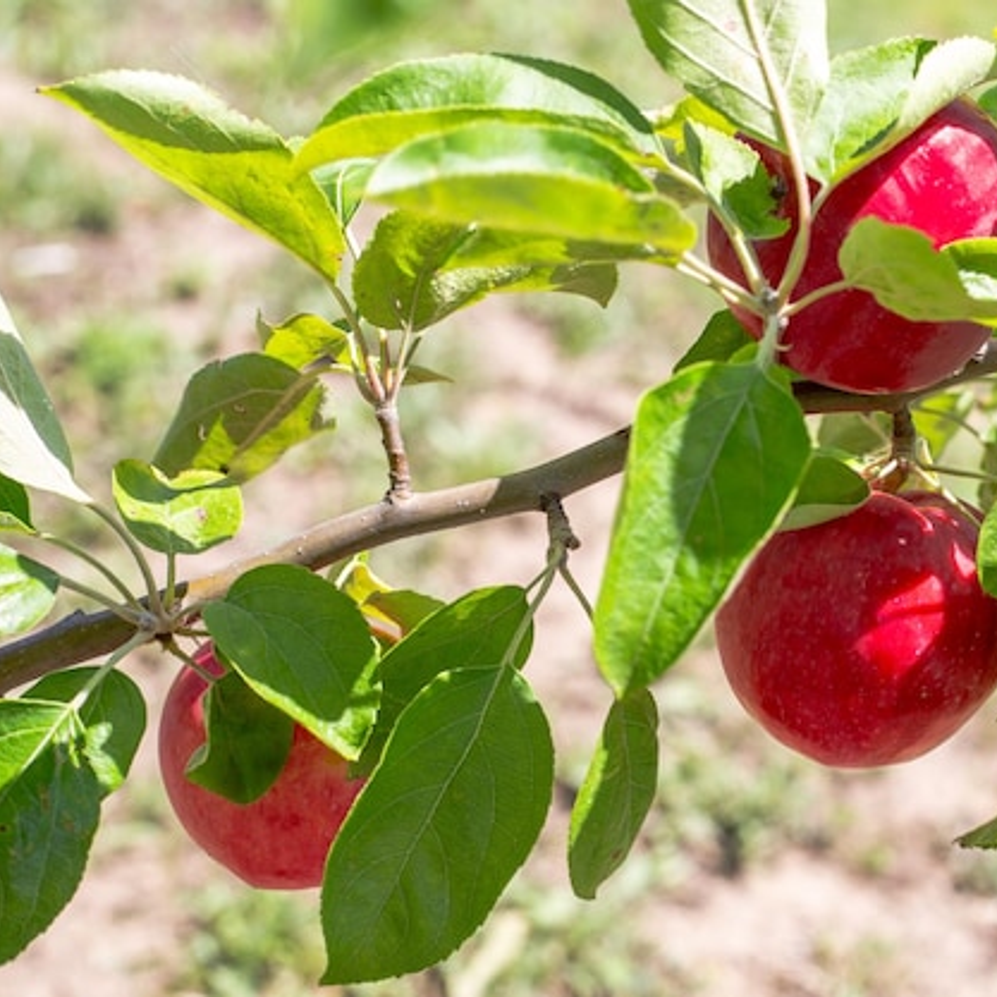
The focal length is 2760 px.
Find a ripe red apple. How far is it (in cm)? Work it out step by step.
Pixel: (895, 192)
Edges: (797, 371), (991, 123)
Span in the image = sqrt((991 - 797)^2 + (371 - 123)^2) = 315 px
Physical span ≈ 7.7 cm
Distance = focal length * physical span / span in the image = 2760 * 7.7 / 315 = 67.5 cm
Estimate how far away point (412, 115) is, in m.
0.562
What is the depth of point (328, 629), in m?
0.663
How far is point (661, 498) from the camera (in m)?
0.557
